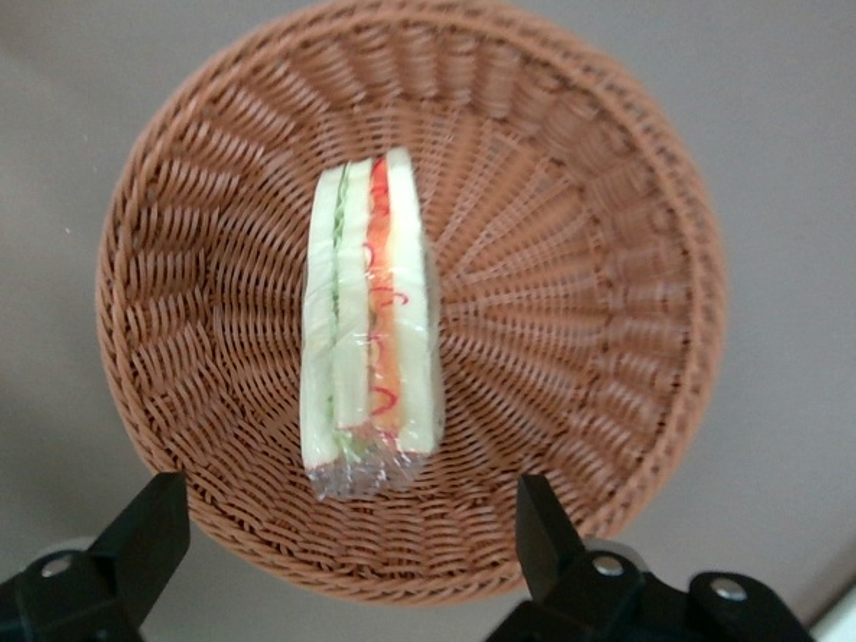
Where do I need to move, side to side and up and down, to be pointing at the basket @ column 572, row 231? right: 4.1 in, up: 2.7 in
What's the distance to the basket from the camera position? around 11.5 in
